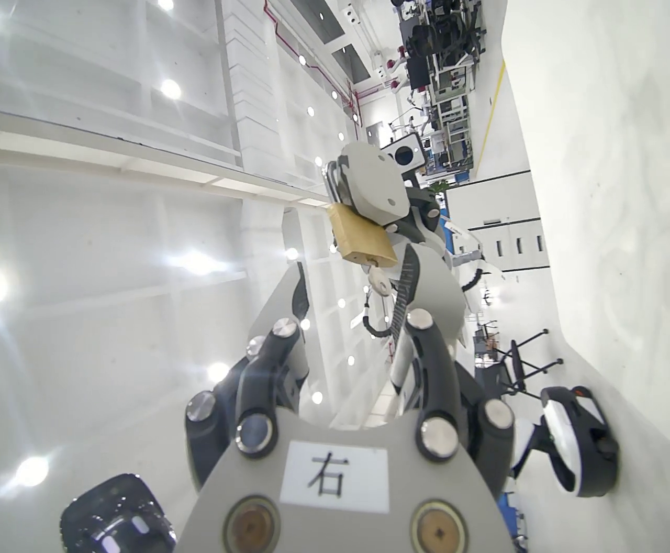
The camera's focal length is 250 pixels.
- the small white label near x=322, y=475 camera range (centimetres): 5.7
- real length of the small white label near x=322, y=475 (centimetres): 2.5
